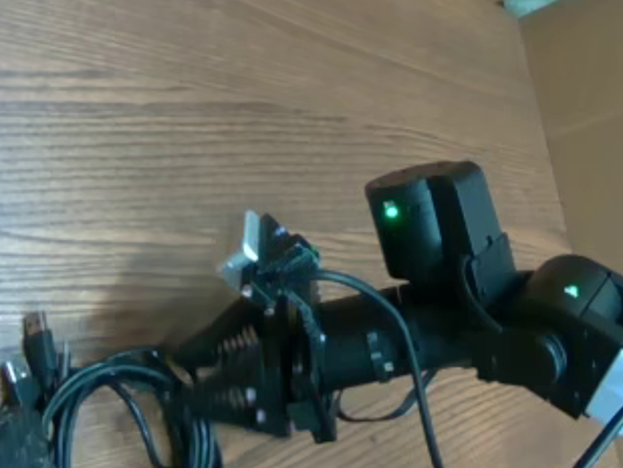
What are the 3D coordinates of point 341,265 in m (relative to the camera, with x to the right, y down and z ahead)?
(0.030, 0.029, 0.628)

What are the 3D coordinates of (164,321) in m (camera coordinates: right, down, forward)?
(-0.104, 0.063, 0.485)

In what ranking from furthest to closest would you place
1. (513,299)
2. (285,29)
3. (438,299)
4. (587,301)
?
(285,29) → (438,299) → (513,299) → (587,301)

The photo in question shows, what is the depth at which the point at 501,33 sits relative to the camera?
3.306ft

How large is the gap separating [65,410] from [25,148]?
17.0 cm

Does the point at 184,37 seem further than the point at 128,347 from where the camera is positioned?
Yes

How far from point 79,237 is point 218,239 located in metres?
0.114

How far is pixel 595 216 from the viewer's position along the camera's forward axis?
0.988 meters

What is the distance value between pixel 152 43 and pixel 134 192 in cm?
12.9

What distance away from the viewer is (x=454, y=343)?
38.4 cm

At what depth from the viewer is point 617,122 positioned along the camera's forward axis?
37.99 inches

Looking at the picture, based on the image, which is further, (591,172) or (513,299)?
(591,172)

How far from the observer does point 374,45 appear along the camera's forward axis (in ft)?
2.467

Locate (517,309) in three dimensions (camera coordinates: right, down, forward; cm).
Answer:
(11.2, 4.1, 34.7)

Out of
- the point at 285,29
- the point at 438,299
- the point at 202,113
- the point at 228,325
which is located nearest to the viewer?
the point at 438,299

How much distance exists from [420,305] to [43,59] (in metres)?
0.308

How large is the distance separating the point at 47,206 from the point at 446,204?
0.261 metres

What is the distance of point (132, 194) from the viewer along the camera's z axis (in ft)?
1.608

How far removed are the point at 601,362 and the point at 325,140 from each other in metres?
0.389

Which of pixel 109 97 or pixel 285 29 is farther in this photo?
pixel 285 29

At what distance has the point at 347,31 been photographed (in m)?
0.723

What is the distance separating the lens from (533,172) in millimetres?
975

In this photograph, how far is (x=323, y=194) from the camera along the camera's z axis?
635mm
